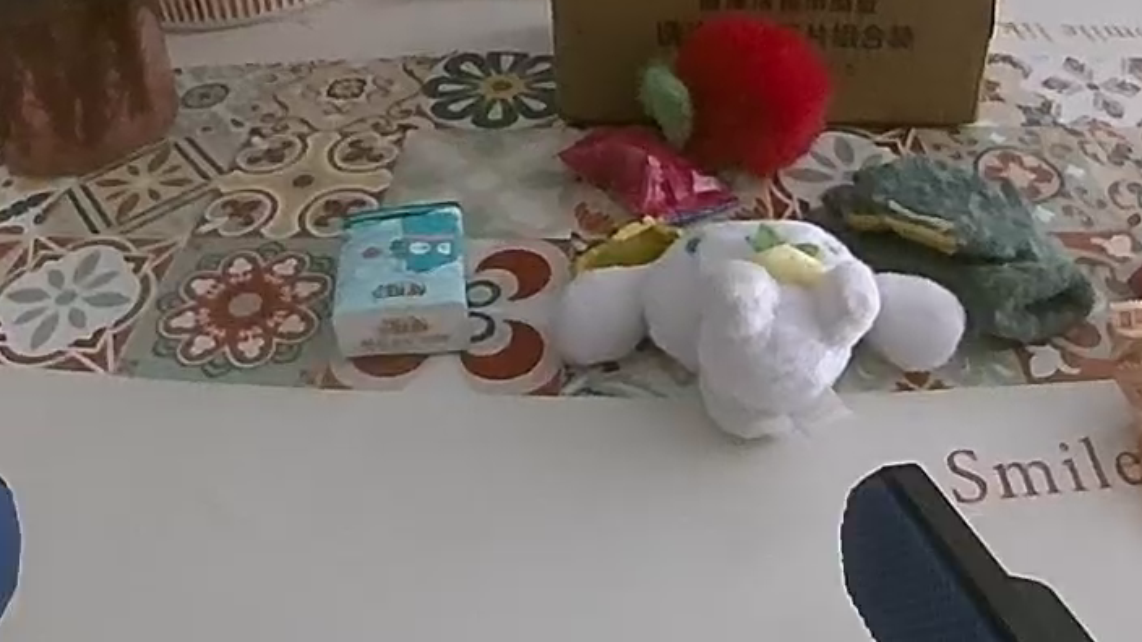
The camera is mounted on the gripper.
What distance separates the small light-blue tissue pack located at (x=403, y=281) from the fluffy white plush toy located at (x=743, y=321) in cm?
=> 14.3 centimeters
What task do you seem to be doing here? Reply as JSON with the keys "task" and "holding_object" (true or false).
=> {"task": "picking up or sorting small items on a table", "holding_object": false}
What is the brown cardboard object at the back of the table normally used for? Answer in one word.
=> Packaging
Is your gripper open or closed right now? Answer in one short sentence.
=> My gripper is open.
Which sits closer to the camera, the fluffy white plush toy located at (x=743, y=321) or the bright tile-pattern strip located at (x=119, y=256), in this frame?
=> The fluffy white plush toy
